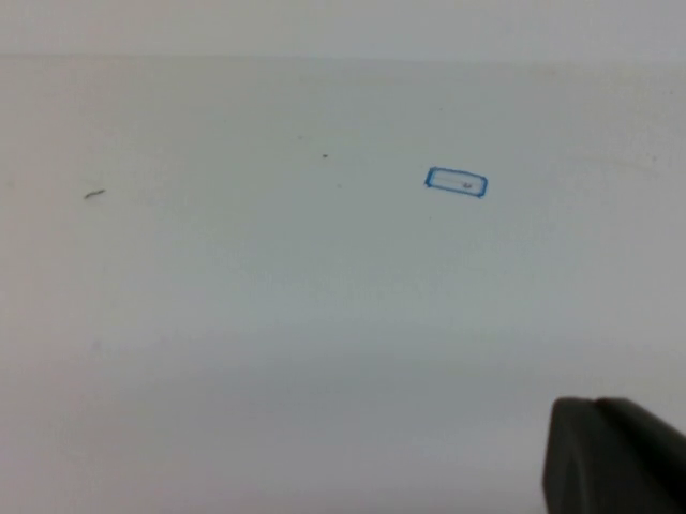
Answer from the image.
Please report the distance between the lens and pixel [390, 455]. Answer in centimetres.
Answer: 26.0 cm
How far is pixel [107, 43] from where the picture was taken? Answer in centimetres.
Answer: 52.2 cm
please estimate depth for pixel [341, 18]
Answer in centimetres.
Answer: 49.7 cm
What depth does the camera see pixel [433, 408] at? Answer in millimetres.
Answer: 276 mm
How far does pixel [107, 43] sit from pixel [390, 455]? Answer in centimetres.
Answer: 41.7 cm
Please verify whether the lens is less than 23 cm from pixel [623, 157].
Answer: no
